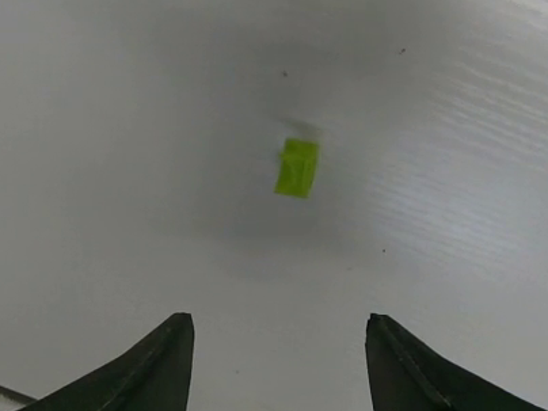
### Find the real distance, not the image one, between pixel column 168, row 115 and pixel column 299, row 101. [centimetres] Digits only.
5.1

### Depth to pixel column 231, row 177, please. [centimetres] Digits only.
21.6

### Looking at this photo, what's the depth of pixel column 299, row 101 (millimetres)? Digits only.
196

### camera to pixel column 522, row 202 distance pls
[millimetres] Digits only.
196

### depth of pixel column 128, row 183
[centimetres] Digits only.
22.7

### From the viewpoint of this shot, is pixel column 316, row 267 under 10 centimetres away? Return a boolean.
False

